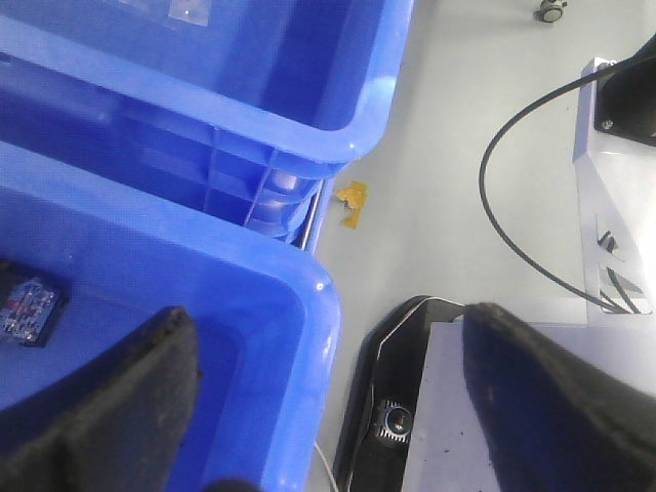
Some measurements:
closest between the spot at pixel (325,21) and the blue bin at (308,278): blue bin at (308,278)
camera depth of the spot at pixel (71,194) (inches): 7.3
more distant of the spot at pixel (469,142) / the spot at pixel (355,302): spot at pixel (469,142)
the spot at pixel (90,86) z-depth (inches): 8.2
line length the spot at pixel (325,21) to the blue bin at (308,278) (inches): 12.0
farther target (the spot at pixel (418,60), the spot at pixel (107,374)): spot at pixel (418,60)
